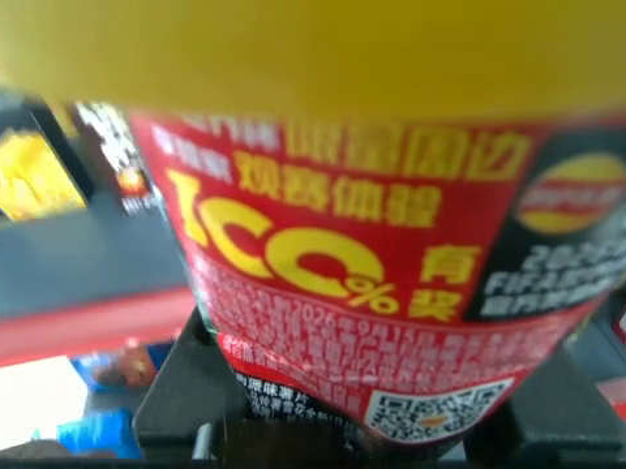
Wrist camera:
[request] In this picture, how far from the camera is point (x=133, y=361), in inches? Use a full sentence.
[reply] The distance from the camera to point (x=133, y=361) is 27.0 in.
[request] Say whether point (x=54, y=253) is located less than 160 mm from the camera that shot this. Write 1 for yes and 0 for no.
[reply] 0
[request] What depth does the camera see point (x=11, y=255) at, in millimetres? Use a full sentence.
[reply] The z-distance from the camera to point (x=11, y=255) is 354 mm.
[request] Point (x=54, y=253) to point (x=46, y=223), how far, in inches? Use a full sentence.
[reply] The straight-line distance between point (x=54, y=253) and point (x=46, y=223) is 1.7 in.
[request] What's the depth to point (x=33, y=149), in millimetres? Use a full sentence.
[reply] Relative to the camera, point (x=33, y=149) sits at a depth of 350 mm.
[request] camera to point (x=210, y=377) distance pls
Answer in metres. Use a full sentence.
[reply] The depth of point (x=210, y=377) is 0.077 m.
